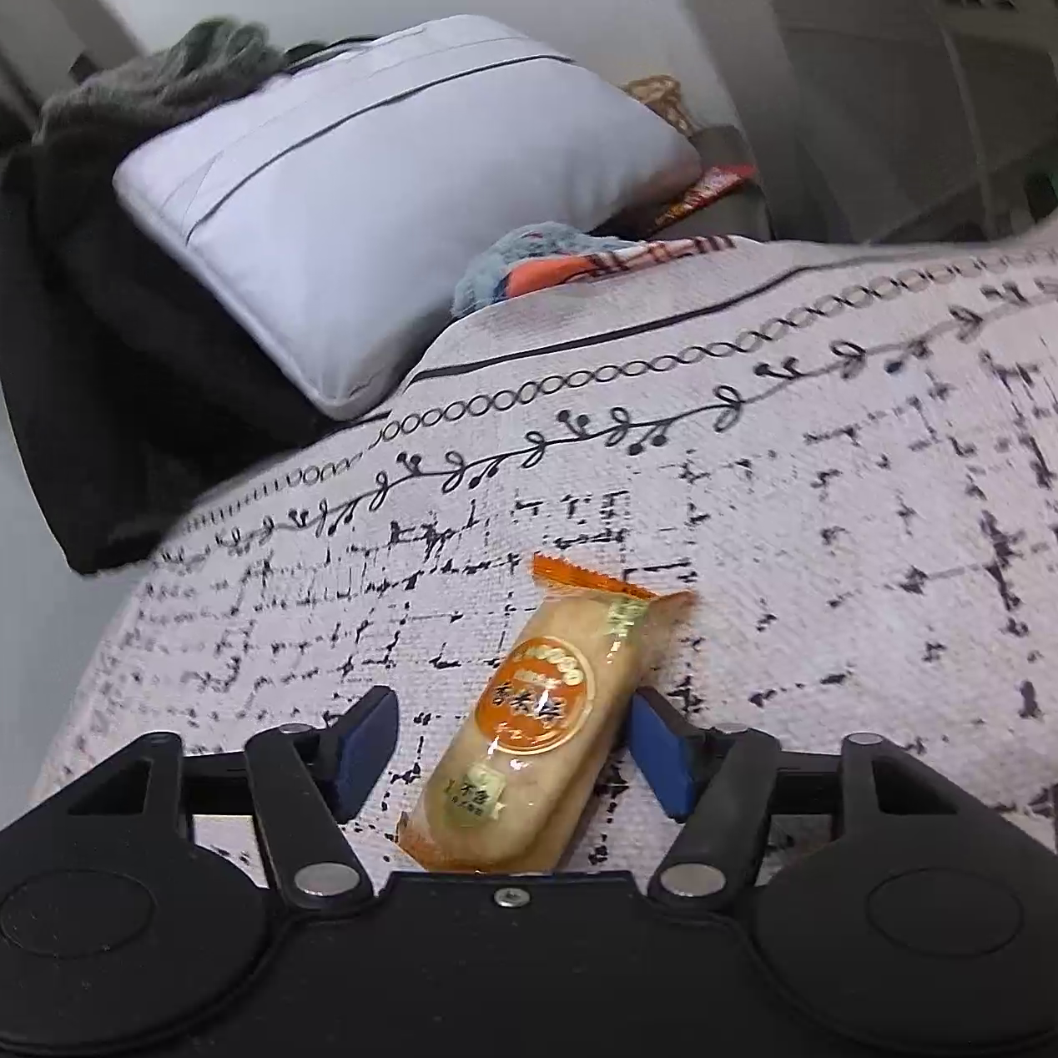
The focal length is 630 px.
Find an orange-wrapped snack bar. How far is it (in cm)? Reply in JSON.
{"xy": [505, 796], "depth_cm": 12.0}
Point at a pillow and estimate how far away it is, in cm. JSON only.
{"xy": [334, 201], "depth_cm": 31.3}
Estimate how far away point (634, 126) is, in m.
0.39
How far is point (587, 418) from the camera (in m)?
0.23
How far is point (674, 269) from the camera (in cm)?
24.2
